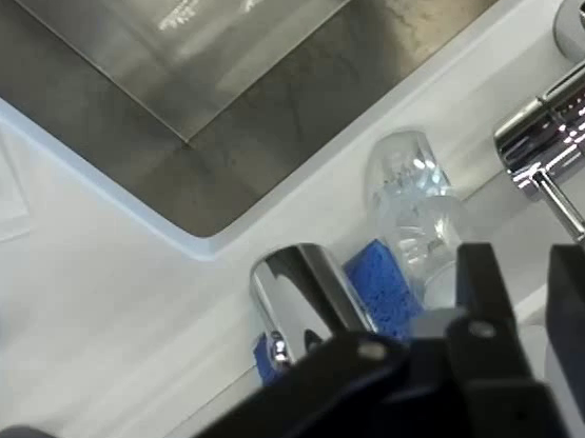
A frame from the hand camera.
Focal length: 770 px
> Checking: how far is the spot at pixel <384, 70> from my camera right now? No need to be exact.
It's roughly 20 inches from the lens.
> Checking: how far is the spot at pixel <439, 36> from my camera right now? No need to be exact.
It's roughly 19 inches from the lens.
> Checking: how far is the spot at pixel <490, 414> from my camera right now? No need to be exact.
It's roughly 4 inches from the lens.
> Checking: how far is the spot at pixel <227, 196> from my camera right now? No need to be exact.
It's roughly 22 inches from the lens.
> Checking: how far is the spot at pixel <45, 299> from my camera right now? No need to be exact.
It's roughly 20 inches from the lens.
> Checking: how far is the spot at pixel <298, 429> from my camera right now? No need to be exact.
It's roughly 4 inches from the lens.
